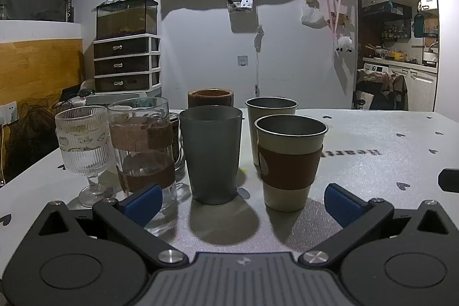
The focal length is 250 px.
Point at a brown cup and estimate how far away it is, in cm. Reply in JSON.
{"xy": [211, 98], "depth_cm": 34.7}
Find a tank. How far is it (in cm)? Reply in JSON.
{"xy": [126, 20], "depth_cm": 106.6}
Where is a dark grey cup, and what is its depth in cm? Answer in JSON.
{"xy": [211, 154], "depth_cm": 27.2}
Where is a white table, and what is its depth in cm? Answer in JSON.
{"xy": [375, 171], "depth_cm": 36.8}
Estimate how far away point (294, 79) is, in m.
1.332
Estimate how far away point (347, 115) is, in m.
0.698
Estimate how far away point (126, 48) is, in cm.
106.8
